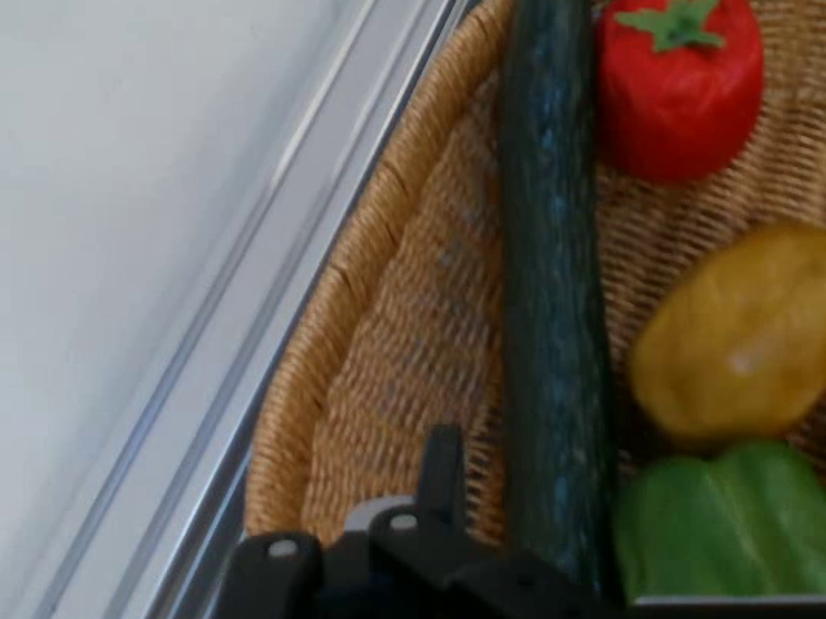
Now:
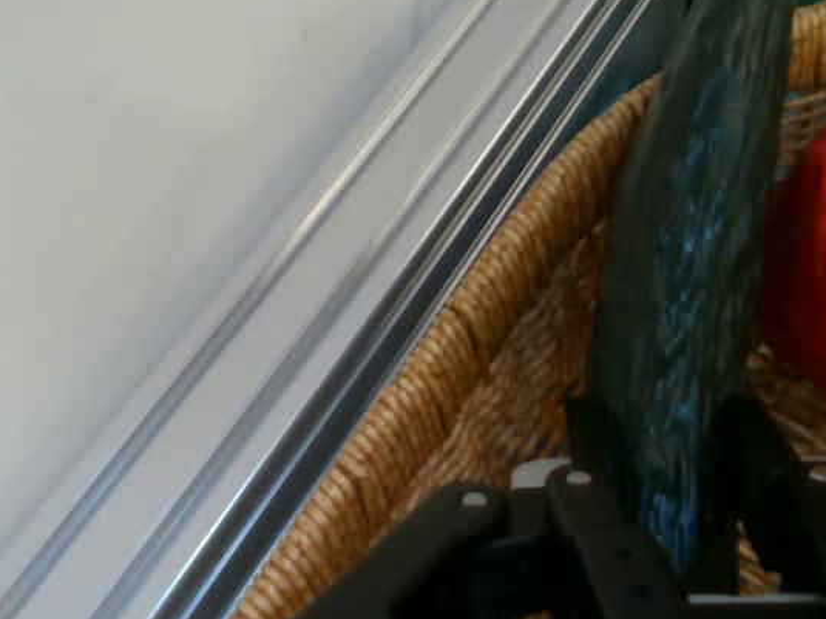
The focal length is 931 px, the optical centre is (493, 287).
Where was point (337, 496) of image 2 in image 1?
[331, 282]
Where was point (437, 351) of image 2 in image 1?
[377, 188]
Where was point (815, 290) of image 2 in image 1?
[613, 106]
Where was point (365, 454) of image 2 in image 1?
[343, 255]
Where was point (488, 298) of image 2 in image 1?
[405, 153]
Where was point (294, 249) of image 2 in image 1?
[272, 190]
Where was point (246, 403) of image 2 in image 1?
[260, 301]
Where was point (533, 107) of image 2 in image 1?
[433, 52]
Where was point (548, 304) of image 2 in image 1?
[450, 158]
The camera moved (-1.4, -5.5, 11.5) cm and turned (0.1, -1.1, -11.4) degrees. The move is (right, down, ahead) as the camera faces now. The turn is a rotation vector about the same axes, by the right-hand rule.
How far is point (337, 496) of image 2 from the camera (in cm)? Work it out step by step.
In image 1: (331, 282)
Lens distortion: small
Without the rotation = (331, 282) rotated by (-0.1, 1.1, 11.4) degrees = (353, 254)
Shift in y = 254 - 496 = -242 px
Pixels from centre = 254 - 287 = -33 px
Depth = (focal length * move down - pixels from centre * move ahead) / shift = (931 * (-5.5) - (-33) * 11.5) / (-242) = (-5120.5 - (-379.5)) / (-242) = -4741 / (-242) = 19.6 cm
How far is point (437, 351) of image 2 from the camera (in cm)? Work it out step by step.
In image 1: (377, 188)
Lens distortion: small
Without the rotation = (377, 188) rotated by (-0.1, 1.1, 11.4) degrees = (417, 171)
Shift in y = 171 - 351 = -180 px
Pixels from centre = 171 - 287 = -116 px
Depth = (focal length * move down - pixels from centre * move ahead) / shift = (931 * (-5.5) - (-116) * 11.5) / (-180) = (-5120.5 - (-1334)) / (-180) = -3786.5 / (-180) = 21.0 cm
